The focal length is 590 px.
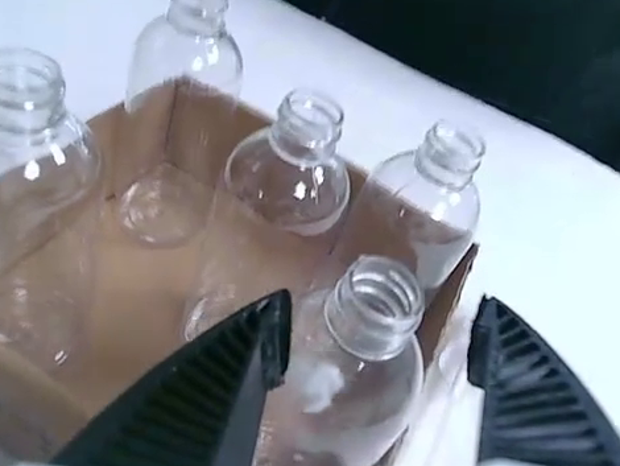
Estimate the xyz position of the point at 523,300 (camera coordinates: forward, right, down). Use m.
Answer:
(0.317, 0.114, 0.036)

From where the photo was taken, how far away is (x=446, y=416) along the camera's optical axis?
9.99 inches

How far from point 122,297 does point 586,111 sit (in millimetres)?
507

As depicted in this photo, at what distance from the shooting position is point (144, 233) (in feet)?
0.883

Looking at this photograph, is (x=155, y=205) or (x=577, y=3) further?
(x=577, y=3)

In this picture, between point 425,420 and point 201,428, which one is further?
point 425,420

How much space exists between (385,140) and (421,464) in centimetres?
21.2

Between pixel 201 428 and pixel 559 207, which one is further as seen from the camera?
pixel 559 207

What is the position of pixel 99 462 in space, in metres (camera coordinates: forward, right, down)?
(0.084, -0.029, 0.031)

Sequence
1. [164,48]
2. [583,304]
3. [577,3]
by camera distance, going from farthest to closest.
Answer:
[577,3] > [583,304] > [164,48]

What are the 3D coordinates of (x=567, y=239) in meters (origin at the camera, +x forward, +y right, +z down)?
(0.367, 0.161, 0.004)

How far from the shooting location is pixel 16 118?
0.525 ft

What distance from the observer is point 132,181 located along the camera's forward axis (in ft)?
0.922

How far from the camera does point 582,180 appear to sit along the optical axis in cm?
42.2

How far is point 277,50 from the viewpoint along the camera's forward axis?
1.379ft

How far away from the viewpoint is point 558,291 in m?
0.331

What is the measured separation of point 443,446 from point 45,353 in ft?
0.520

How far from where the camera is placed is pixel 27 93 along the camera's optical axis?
6.22 inches

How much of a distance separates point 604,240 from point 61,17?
0.368m

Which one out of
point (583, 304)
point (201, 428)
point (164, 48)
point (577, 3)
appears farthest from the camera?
point (577, 3)

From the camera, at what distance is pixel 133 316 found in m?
0.248

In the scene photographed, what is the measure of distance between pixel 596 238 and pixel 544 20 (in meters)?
0.244
